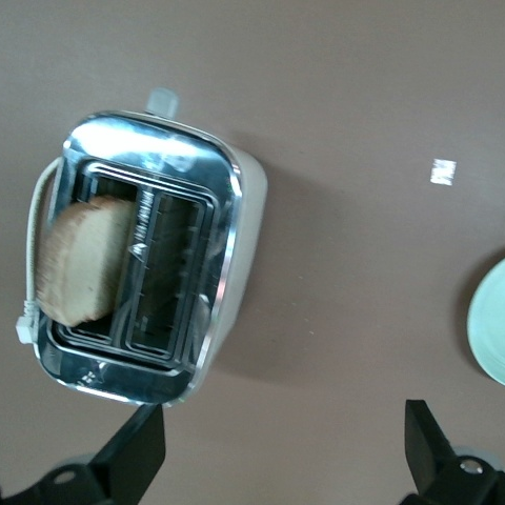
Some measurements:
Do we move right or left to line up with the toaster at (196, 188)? For alignment with the toaster at (196, 188), the direction of travel is left.
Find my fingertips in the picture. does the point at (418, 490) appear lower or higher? In the picture, the point at (418, 490) appears lower than the fingertips.
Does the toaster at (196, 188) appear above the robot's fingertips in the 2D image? Yes.
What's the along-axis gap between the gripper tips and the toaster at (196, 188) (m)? The forward distance from the fingertips along the gripper's pointing direction to the toaster at (196, 188) is 0.170m.
